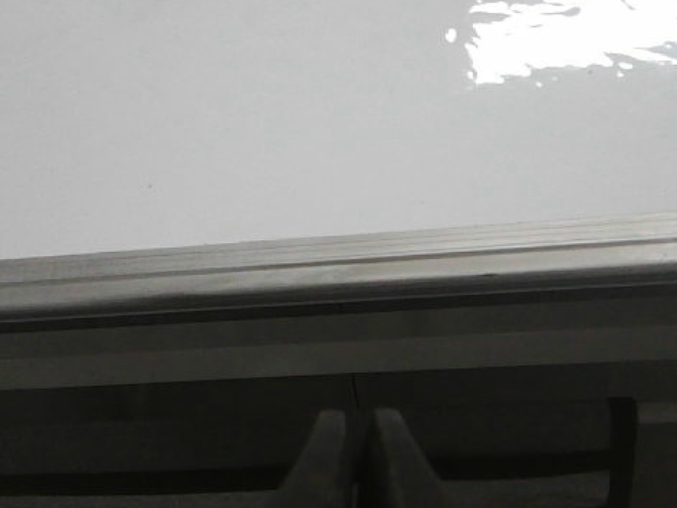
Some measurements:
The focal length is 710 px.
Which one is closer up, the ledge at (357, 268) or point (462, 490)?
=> the ledge at (357, 268)
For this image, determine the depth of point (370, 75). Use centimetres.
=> 25.6 centimeters
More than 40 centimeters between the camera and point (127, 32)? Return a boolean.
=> false
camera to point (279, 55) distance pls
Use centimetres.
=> 26.3 centimeters
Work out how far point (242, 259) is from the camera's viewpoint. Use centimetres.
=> 25.0 centimeters
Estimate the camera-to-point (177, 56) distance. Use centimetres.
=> 26.9 centimeters
